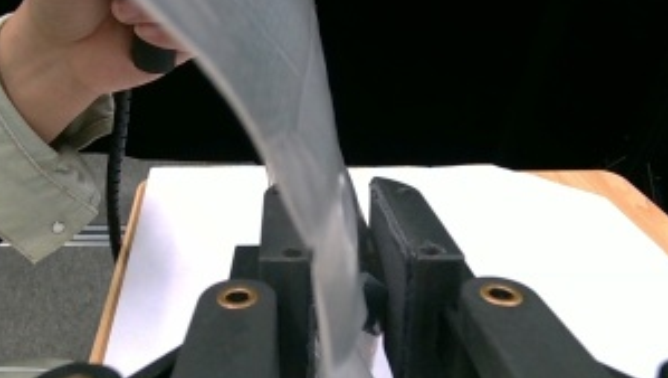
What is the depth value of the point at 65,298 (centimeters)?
117.8 cm
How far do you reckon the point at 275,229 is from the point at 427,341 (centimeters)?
3.1 cm
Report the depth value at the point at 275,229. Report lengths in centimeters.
8.5 cm
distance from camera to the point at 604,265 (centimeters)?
46.6 cm
